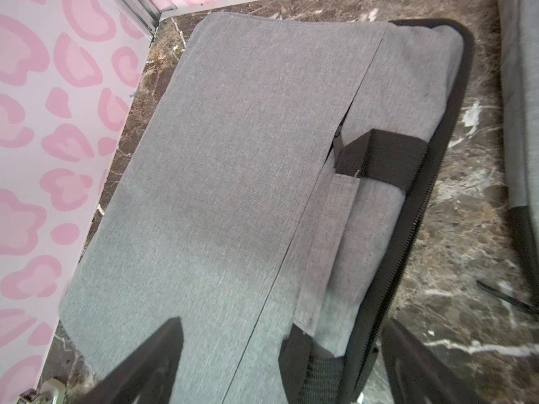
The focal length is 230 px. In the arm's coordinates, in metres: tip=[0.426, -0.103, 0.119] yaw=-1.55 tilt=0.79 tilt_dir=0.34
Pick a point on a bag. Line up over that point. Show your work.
Bag: at (255, 236)
Going straight down, the gripper lands at: (311, 305)
Offset right in the picture ≈ -0.046 m
Offset up in the picture ≈ 0.048 m
Picture right, in the arm's axes = (cos(yaw), sin(yaw)) = (cos(-1.55), sin(-1.55)) = (0.021, -1.000)
Picture up, in the arm's axes = (-sin(yaw), cos(yaw)) = (1.000, 0.021)
Move = offset right × picture right + offset up × picture up = -0.046 × (0.021, -1.000) + 0.048 × (1.000, 0.021) = (0.047, 0.047) m
Target = tip + move = (0.426, -0.103) + (0.047, 0.047) = (0.473, -0.056) m
Distance to move = √(0.047² + 0.047²) = 0.066 m
Lined up before moving (within 0.02 m)? 0.066 ≥ 0.02, so no
